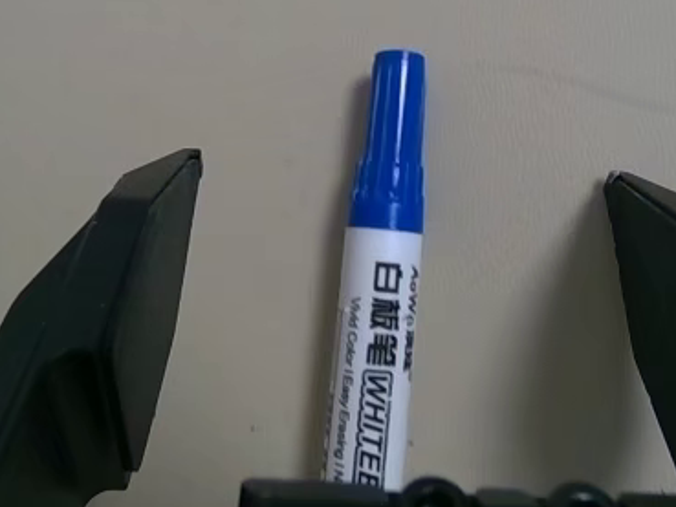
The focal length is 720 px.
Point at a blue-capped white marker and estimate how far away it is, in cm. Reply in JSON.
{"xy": [367, 429], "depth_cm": 12.1}
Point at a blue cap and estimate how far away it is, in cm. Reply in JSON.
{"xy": [387, 183], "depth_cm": 12.9}
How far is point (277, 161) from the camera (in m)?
0.148
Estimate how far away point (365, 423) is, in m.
0.121
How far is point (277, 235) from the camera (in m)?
0.146
